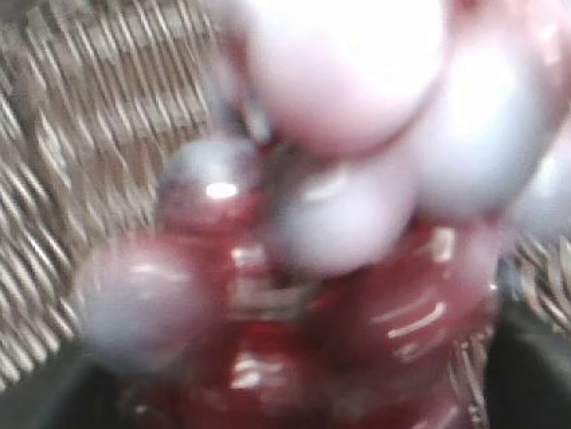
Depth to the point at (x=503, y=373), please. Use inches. approximately 4.3in
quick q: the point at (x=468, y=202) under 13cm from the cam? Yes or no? yes
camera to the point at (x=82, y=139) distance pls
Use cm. approximately 24.2cm
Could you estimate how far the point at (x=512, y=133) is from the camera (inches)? approximately 3.4in
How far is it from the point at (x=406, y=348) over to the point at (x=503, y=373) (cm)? approximately 3.1cm
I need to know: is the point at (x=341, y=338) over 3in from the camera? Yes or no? yes
